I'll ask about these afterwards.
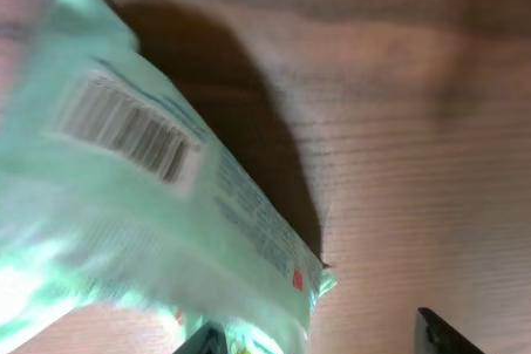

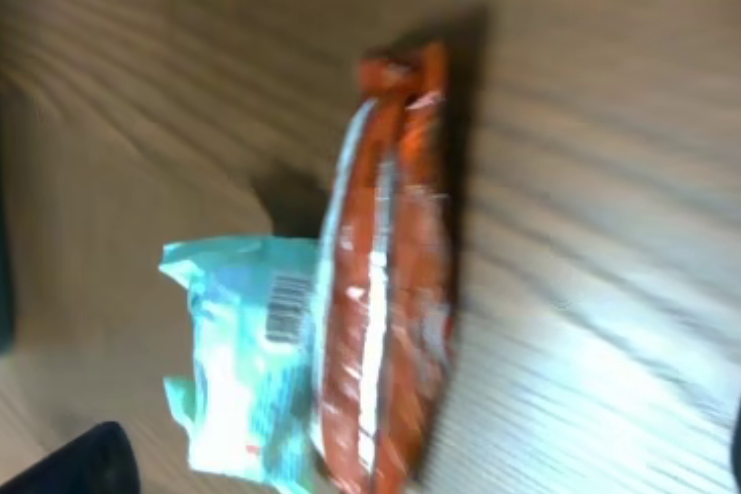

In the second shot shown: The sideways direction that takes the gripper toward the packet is left.
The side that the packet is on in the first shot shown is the left.
